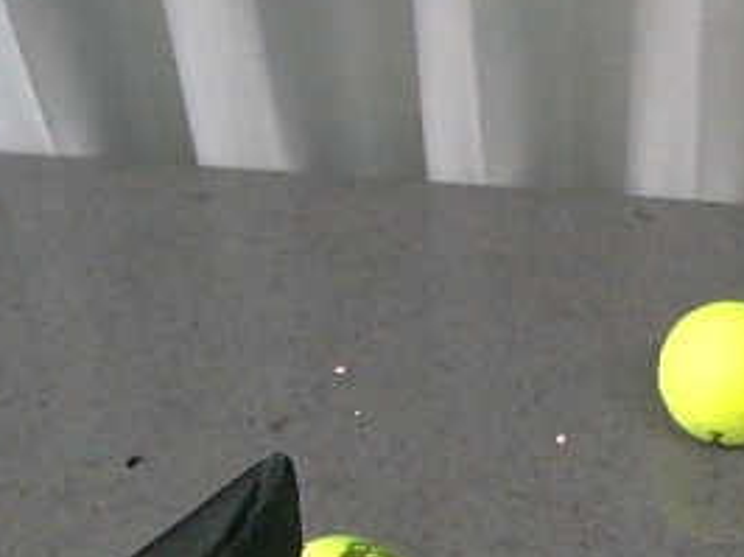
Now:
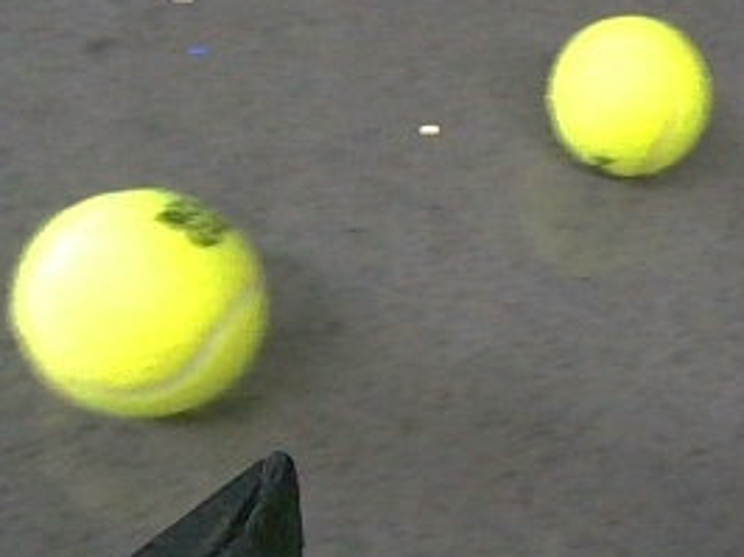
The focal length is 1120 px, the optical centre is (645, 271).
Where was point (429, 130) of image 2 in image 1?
[561, 439]
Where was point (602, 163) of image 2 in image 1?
[717, 437]
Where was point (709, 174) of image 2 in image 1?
out of view
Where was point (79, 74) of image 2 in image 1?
[265, 452]
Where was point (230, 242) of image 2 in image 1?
out of view
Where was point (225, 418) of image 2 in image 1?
out of view
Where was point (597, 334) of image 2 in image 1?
out of view
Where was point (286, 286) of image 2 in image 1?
out of view
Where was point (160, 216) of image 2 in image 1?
out of view
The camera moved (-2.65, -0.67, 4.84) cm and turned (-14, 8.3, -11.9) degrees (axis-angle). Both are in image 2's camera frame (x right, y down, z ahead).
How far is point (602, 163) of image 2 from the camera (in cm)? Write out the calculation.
Same point in image 1: (717, 437)
Lens distortion: small
Without the rotation = (717, 437) rotated by (14, -8.3, 11.9) degrees = (548, 158)
Shift in x = 548 − 602 = -54 px
Pixels from centre = 548 − 645 = -97 px
Depth = (focal length × move right − pixels from centre × move ahead) ÷ shift = (1120 × (-2.65) − (-97) × 4.84) ÷ (-54) = (-2968 − (-469.48)) ÷ (-54) = -2498.52 ÷ (-54) = 46.3 cm
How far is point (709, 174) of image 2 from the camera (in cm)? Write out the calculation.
Same point in image 1: out of view, so can't triangulate
Depth ≈ 50.6 cm
